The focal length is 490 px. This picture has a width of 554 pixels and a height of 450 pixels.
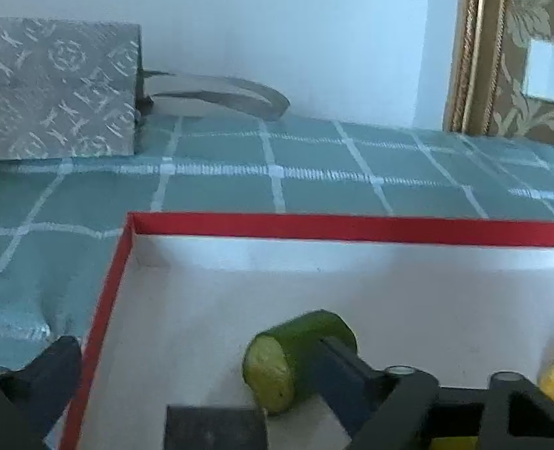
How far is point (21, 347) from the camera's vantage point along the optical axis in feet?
0.68

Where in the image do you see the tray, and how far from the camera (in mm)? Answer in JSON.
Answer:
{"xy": [342, 227], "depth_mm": 290}

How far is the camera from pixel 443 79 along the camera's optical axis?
2.190 feet

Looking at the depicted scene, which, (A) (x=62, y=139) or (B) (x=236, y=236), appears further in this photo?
(A) (x=62, y=139)

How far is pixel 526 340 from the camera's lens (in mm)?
250

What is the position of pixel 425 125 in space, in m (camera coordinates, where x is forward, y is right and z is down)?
(0.732, 0.234, -0.152)

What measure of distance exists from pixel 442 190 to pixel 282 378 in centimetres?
30.8

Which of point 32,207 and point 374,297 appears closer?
point 374,297

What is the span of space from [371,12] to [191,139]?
38.9 cm

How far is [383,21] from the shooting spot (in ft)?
2.27

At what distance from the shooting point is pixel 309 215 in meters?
0.29

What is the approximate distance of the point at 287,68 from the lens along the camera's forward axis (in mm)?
708

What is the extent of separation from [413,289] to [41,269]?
0.724 feet

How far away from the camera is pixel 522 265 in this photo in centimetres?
31.3

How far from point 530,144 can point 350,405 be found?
0.64 m

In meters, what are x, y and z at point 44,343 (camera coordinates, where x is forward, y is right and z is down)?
(0.212, -0.110, 0.058)

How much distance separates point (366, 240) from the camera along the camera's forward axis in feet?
0.96

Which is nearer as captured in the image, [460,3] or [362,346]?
[362,346]
